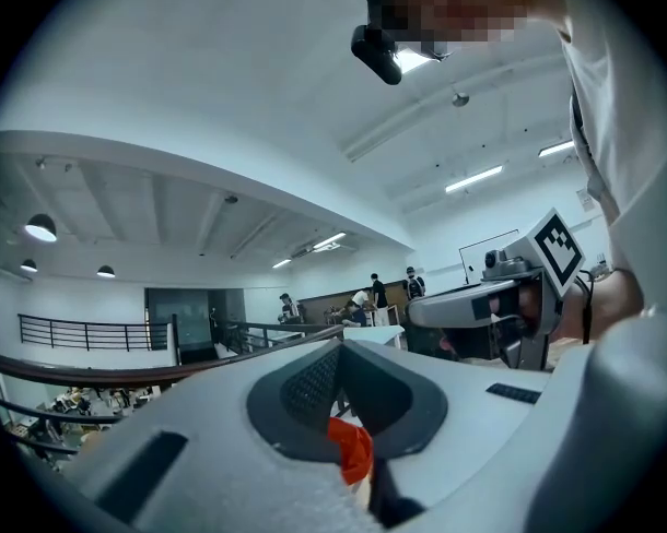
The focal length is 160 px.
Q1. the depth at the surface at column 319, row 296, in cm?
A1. 634.5

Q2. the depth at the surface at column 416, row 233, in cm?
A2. 442.8

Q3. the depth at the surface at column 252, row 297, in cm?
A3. 610.3

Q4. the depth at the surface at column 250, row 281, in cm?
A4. 623.1

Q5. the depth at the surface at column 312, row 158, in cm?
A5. 174.7

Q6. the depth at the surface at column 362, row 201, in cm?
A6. 247.7

